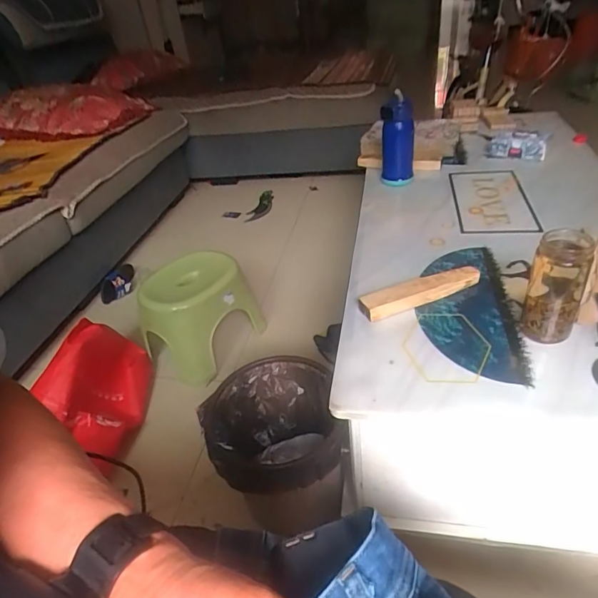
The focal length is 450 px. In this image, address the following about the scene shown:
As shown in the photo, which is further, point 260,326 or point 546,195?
point 260,326

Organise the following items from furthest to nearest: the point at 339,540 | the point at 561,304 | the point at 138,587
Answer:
1. the point at 561,304
2. the point at 339,540
3. the point at 138,587

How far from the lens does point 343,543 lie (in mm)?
333

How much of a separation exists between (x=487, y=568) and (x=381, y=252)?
23.70 inches

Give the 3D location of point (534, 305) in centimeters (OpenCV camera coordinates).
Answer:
(33.8, 1.0, 64.4)

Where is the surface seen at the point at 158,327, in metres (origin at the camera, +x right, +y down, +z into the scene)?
(-0.383, 0.077, 1.220)

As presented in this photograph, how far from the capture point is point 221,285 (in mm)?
1195

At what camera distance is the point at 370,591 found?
0.915 ft

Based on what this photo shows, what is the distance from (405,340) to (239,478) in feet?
1.128

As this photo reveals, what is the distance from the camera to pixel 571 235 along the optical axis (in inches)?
24.03

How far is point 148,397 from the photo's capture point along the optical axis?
1182mm

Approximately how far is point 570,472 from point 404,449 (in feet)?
0.730

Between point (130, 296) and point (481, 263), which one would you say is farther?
point (130, 296)

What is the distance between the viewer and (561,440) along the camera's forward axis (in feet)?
1.878

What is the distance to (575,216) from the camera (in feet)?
3.168

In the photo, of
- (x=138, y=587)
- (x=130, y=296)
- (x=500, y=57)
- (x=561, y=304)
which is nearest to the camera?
(x=138, y=587)

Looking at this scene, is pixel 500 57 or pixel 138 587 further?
pixel 500 57

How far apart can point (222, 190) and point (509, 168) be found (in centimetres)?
140.4

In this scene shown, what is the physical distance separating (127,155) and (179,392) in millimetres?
918

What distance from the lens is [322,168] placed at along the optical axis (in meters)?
2.564

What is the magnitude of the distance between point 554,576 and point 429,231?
0.658m

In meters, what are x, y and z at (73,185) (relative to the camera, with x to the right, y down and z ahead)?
(-0.727, -0.367, 1.449)

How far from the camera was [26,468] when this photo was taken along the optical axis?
32.1 cm
